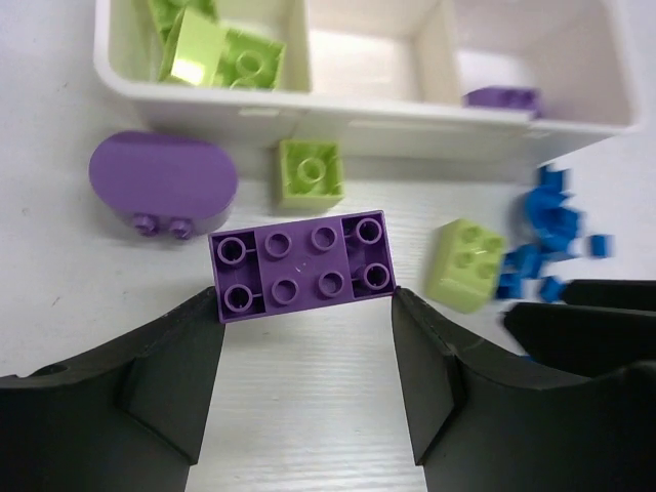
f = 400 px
From the lens, the purple brick at (302, 264) is about 0.140 m away.
Pixel (529, 206) lies at a distance from the purple brick at (302, 264) of about 0.188 m.
Compared with pixel (75, 229), pixel (373, 342) is farther from the lens by 0.034 m.
Relative to the camera, pixel (529, 206) is deeper than pixel (283, 295) by 0.123 m.
Of pixel (596, 271) and pixel (577, 468), nearest the camera position is pixel (577, 468).
The camera depth at pixel (570, 147) is 0.246 m.
The segment joining pixel (570, 147) and pixel (75, 229) has a length of 0.283 m.
